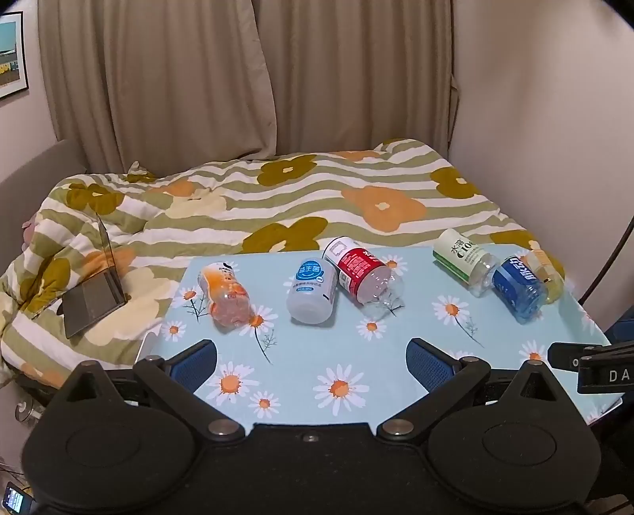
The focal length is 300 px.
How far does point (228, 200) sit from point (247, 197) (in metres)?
0.076

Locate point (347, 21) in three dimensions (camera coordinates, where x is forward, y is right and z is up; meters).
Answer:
(1.002, 0.169, 1.191)

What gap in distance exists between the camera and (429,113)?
1337mm

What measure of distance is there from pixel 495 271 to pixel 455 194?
0.713 metres

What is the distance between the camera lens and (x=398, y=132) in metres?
1.485

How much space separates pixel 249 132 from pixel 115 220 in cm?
76.2

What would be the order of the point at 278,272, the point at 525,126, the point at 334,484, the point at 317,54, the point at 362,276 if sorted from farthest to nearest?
the point at 317,54
the point at 525,126
the point at 278,272
the point at 362,276
the point at 334,484

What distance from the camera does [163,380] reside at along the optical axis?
0.076m

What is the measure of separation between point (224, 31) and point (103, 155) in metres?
0.926

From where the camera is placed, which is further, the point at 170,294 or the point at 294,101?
the point at 294,101

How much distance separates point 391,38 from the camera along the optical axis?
1.075m

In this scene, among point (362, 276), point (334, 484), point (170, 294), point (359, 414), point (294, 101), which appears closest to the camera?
point (334, 484)

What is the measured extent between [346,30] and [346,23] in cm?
3.7

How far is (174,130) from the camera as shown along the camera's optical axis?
4.239 feet

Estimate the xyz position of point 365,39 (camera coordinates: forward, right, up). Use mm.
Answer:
(1085, 264, 1147)

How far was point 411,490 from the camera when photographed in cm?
4.2

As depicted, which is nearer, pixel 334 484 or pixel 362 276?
pixel 334 484

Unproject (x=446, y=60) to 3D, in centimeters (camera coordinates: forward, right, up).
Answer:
(108.0, 67.9, 107.9)

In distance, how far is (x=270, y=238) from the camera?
0.861m

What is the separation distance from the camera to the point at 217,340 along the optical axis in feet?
1.249

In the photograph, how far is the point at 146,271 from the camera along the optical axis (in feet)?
2.570

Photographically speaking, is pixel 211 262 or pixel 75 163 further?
pixel 75 163

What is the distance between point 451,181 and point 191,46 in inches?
51.58
